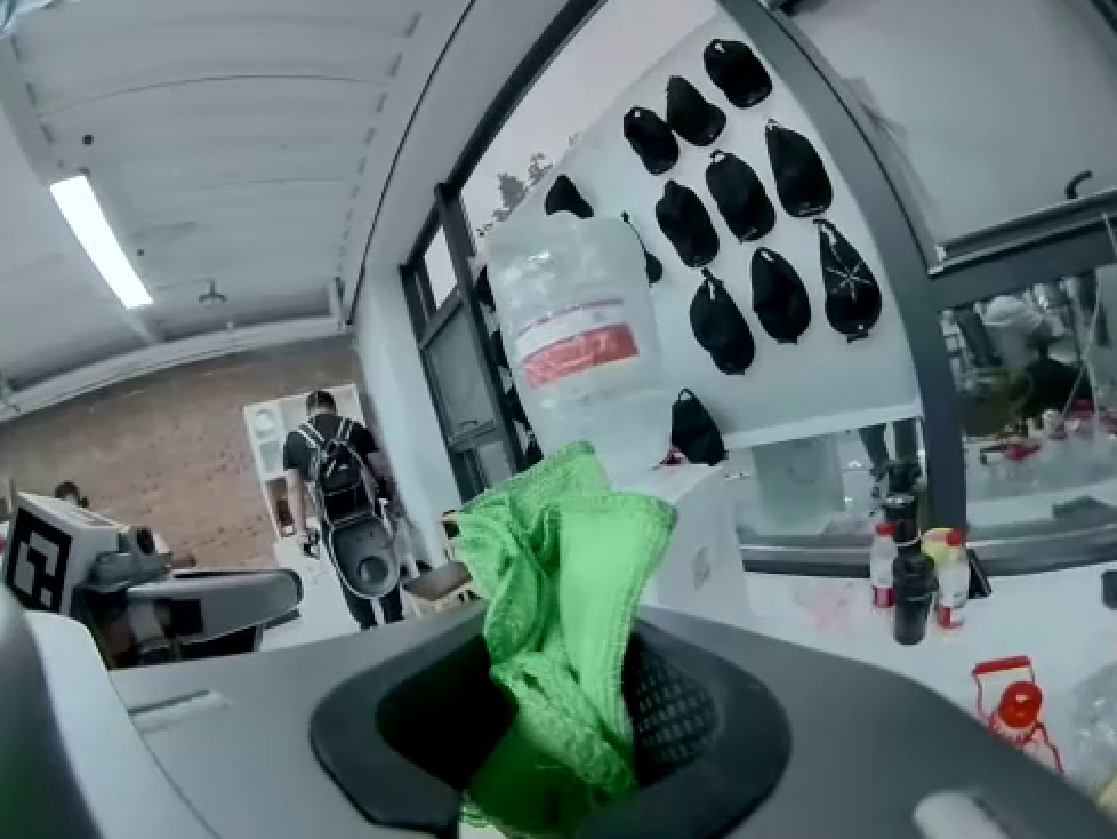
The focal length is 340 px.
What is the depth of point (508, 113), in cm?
131.0
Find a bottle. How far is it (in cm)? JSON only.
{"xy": [572, 289], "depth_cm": 50.3}
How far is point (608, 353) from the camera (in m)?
0.515
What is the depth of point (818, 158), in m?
0.533
